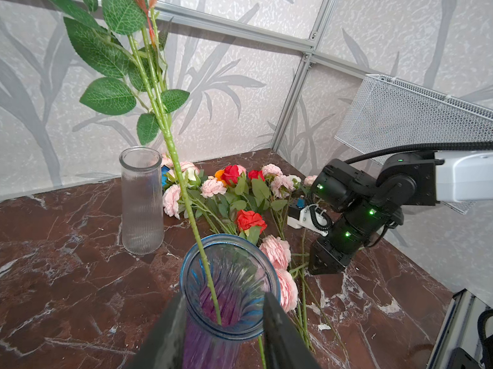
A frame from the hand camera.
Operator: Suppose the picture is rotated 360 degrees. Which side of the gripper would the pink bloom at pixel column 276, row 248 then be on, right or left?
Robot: right
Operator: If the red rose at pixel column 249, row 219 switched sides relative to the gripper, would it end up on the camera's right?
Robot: no
